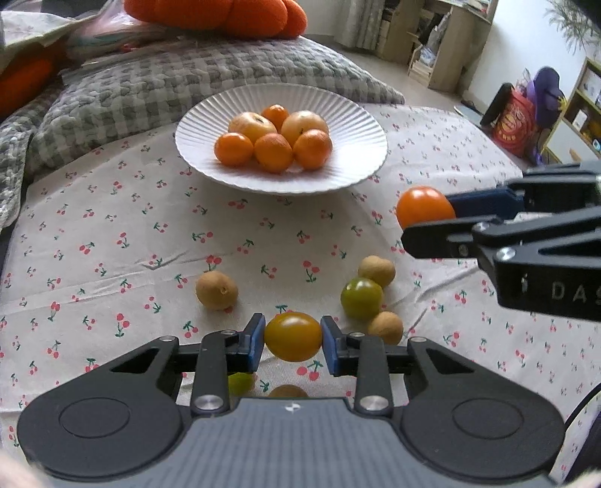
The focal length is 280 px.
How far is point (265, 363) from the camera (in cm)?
17.6
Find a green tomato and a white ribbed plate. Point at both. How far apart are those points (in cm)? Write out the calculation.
Green tomato: pixel (361, 297), depth ≈ 18.6 cm
White ribbed plate: pixel (357, 137), depth ≈ 27.7 cm
Difference in the image plane ≈ 15.7 cm
Depth difference = 27.7 - 18.6 = 9.1 cm
Distance = √(difference in the image plane² + depth difference²) = √(15.7² + 9.1²) = 18.1 cm
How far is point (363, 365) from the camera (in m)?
0.080
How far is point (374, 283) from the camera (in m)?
0.192
